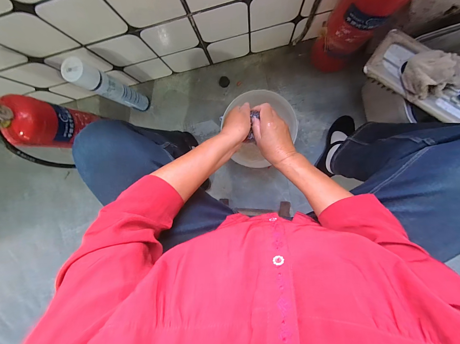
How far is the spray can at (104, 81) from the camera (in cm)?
69.7
